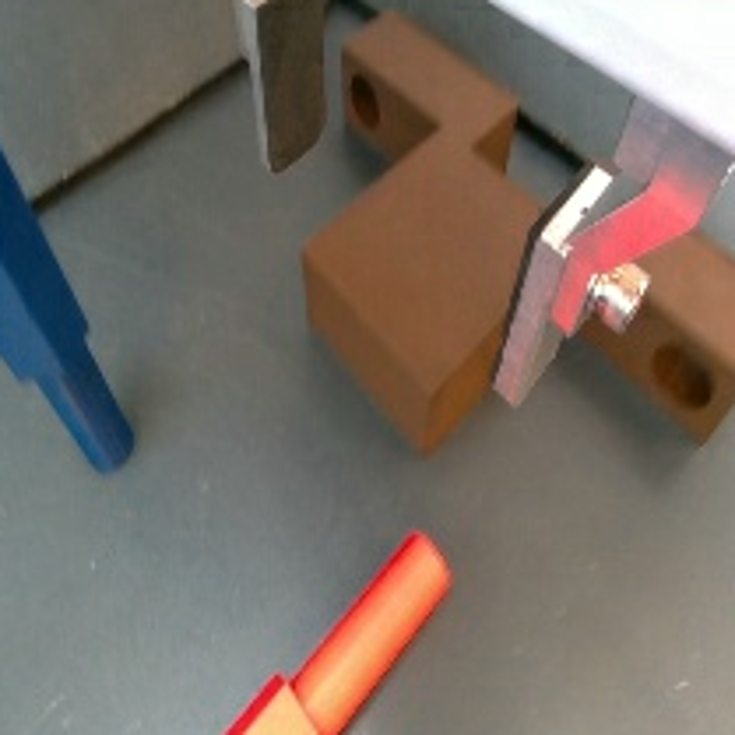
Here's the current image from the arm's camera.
1. Distance of the red peg at (342, 673) relative to the blue peg at (12, 269)?
From the blue peg at (12, 269) to the red peg at (342, 673) it is 10.3 centimetres.
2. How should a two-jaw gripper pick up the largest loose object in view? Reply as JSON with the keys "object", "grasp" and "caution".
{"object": "brown angular block with holes in its arms", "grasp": "close the jaws on opposite flat sides of the block", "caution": "avoid bumping the nearby wall with the gripper"}
3. How far does the camera sit from the surface at (114, 557)?
Seen from the camera, the surface at (114, 557) lies at a depth of 16.6 centimetres.
4. What distance separates the red peg at (342, 673) from the camera?
The image puts the red peg at (342, 673) at a depth of 13.6 centimetres.
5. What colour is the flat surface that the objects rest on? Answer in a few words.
Grey
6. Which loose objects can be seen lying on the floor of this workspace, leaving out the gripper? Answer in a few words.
Brown block, blue peg, orange-red peg
